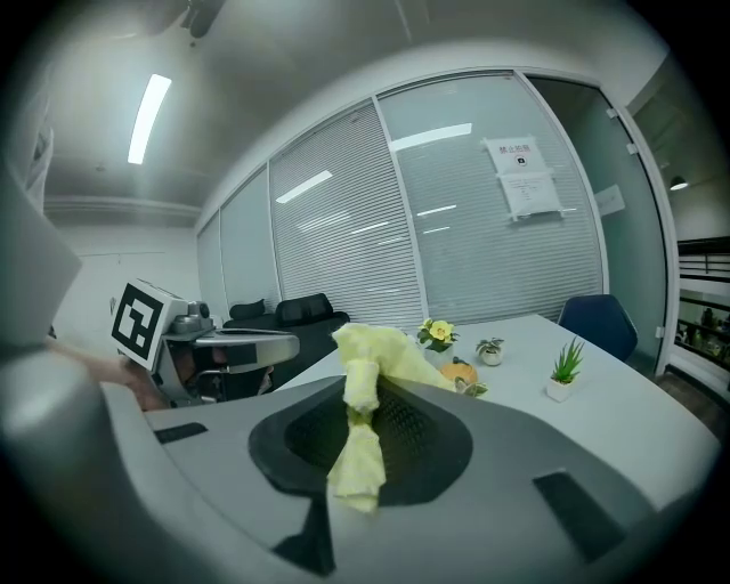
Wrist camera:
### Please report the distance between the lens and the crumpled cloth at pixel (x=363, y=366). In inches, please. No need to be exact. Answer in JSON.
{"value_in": 4}

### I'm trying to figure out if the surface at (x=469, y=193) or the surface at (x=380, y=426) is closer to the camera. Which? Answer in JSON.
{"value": "surface at (x=380, y=426)"}

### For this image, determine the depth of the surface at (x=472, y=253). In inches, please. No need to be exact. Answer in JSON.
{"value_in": 31}

